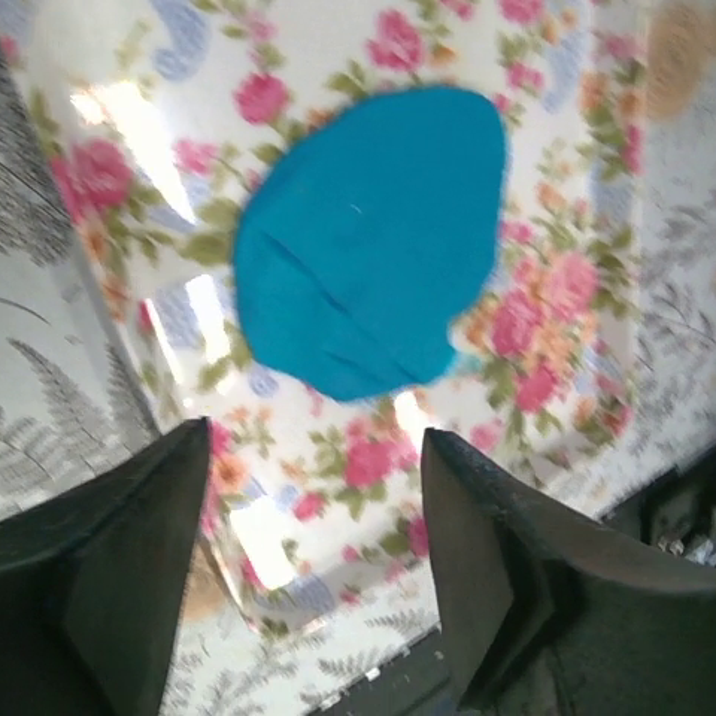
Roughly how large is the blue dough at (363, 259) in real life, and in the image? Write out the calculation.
Physical size ≈ 10.8 cm
Edges: (351, 398), (379, 95)
Size in the image = √((379 - 351)² + (398 - 95)²) = 304 px
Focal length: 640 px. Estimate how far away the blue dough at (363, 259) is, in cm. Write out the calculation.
Depth = focal length · physical size / size in the image = 640 · 10.8 / 304 = 22.7 cm
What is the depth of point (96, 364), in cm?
20.3
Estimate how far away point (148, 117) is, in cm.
18.0
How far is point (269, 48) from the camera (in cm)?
18.8
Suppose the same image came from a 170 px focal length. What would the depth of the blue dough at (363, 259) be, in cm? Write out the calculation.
Depth = focal length · physical size / size in the image = 170 · 10.8 / 304 = 6.0 cm
